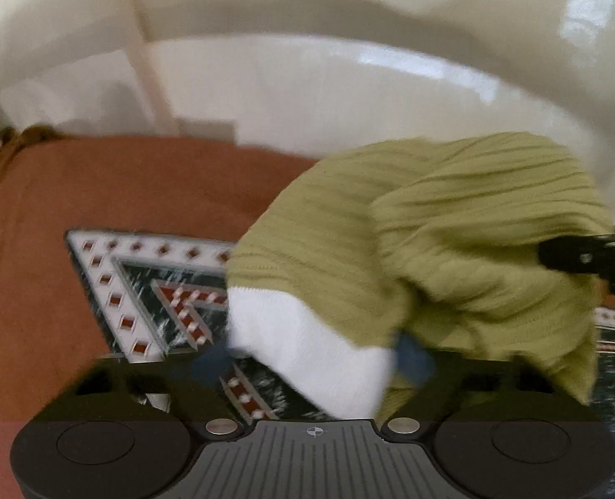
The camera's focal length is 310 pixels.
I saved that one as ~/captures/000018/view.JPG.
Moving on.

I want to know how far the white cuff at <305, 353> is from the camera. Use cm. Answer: 13.0
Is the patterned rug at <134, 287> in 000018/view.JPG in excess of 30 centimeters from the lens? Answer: no
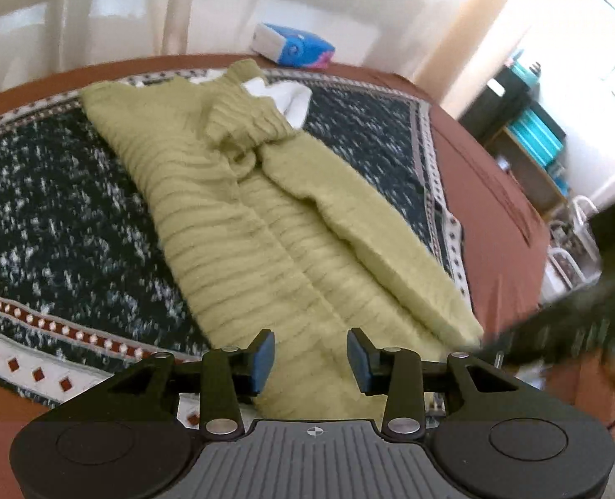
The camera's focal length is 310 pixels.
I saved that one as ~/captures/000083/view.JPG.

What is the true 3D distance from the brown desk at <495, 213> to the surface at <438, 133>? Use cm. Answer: 21.9
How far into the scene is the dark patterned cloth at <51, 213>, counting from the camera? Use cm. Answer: 17.6
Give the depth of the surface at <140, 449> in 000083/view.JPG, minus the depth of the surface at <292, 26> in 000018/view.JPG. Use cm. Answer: -14.1
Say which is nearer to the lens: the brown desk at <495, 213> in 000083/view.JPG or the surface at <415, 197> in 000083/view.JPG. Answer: surface at <415, 197> in 000083/view.JPG
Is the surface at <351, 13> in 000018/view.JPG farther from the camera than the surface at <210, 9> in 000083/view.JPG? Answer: no
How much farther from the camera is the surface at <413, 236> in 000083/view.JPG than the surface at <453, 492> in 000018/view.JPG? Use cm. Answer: 25.5
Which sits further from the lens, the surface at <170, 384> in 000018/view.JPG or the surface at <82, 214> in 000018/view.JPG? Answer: surface at <82, 214> in 000018/view.JPG
